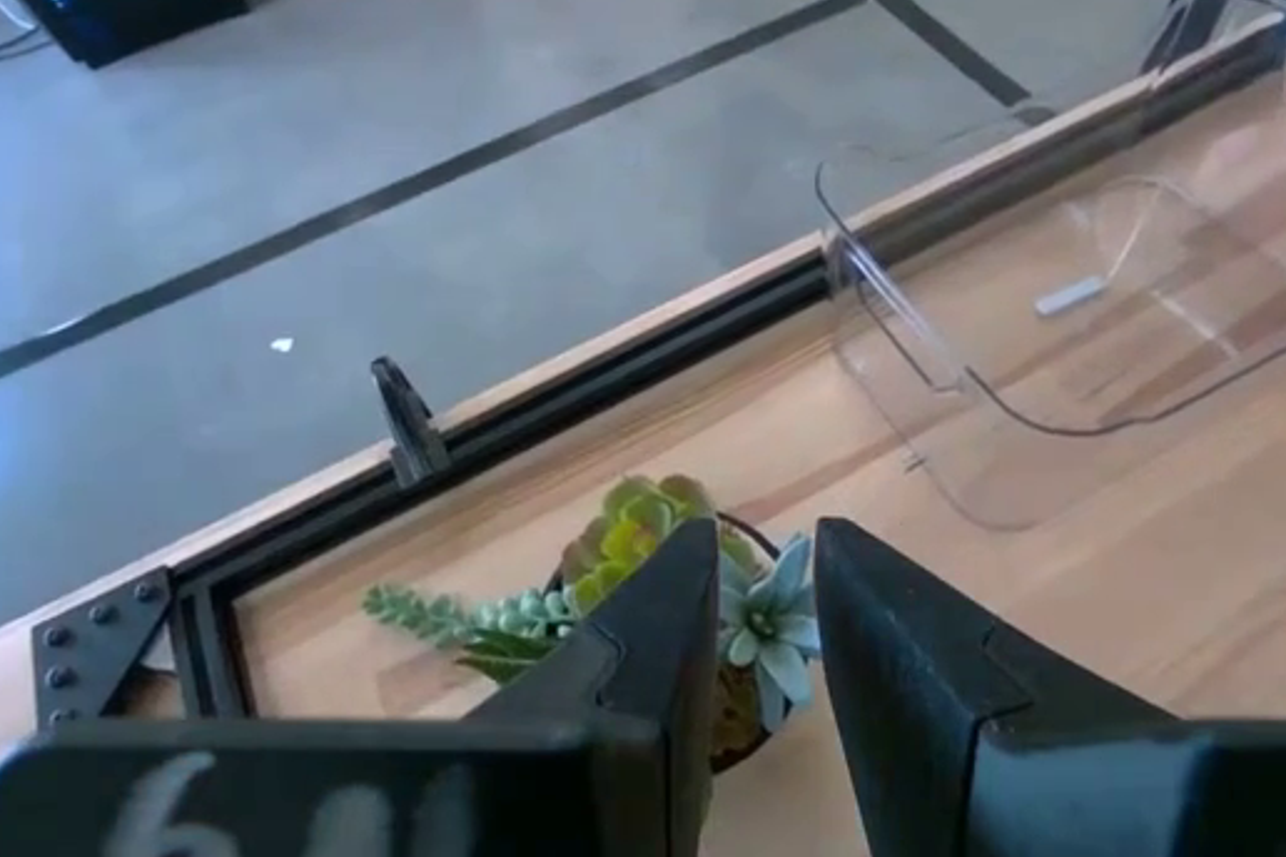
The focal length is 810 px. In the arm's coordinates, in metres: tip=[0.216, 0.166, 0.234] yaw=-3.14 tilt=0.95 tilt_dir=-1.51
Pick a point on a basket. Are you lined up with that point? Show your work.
Basket: pixel (1095, 312)
Spot straight below the gripper: (782, 824)
Offset right in the image ≈ 0.176 m
Offset up in the image ≈ 0.239 m
Image right, in the arm's axes = (cos(yaw), sin(yaw)) = (cos(-3.14), sin(-3.14)) = (-1.000, -0.002)
Image up, in the arm's axes = (-sin(yaw), cos(yaw)) = (0.002, -1.000)
Move = offset right × image right + offset up × image up = 0.176 × (-1.000, -0.002) + 0.239 × (0.002, -1.000) = (-0.176, -0.239) m
New position = tip + move = (0.216, 0.166) + (-0.176, -0.239) = (0.040, -0.073) m
Distance to move = √((-0.176)² + (-0.239)²) = 0.297 m
Lined up (within 0.02 m)? 0.297 ≥ 0.02, so no
